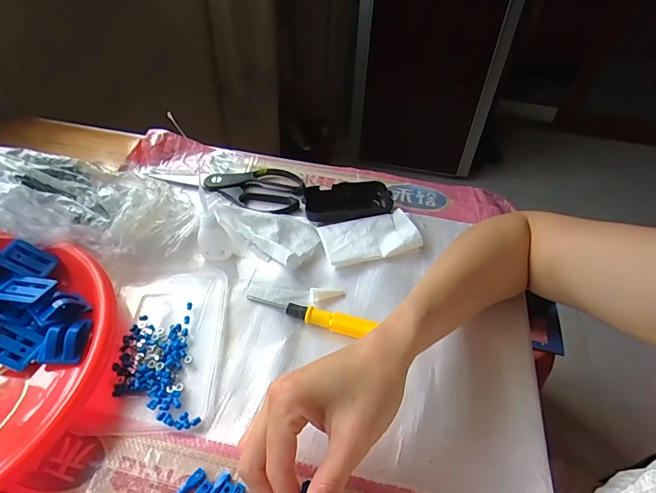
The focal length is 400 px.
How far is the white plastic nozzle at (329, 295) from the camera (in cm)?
42.3
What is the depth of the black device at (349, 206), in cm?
51.2
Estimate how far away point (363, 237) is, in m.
0.468
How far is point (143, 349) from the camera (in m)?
0.370
